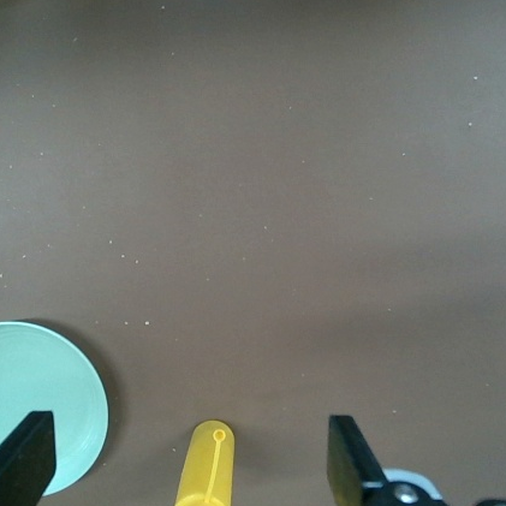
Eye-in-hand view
Q: Left or right: which way must the jaws travel to line up with the mint-green plate at pixel column 9, row 369?
A: left
Q: Give the distance from the end effector fingertips to the yellow squeeze bottle at pixel column 203, row 501. Answer in mm.
A: 257 millimetres
Q: From the fingertips, how far forward (along the gripper axis) is the mint-green plate at pixel column 9, row 369, in mm?
A: 338 millimetres
